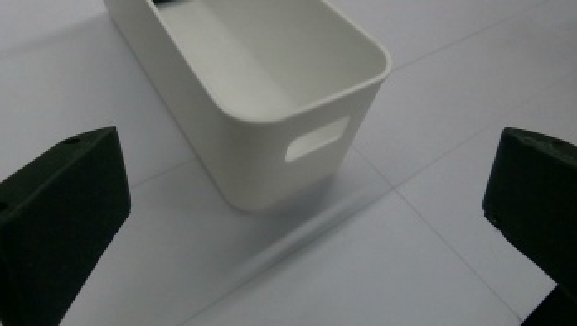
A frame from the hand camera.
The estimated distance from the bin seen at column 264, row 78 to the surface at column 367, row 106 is 13 centimetres.
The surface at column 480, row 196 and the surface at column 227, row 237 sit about 18 centimetres from each other.
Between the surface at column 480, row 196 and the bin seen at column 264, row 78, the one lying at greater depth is the bin seen at column 264, row 78.
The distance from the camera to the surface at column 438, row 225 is 24 centimetres.
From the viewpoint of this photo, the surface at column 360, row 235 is 23 centimetres away.
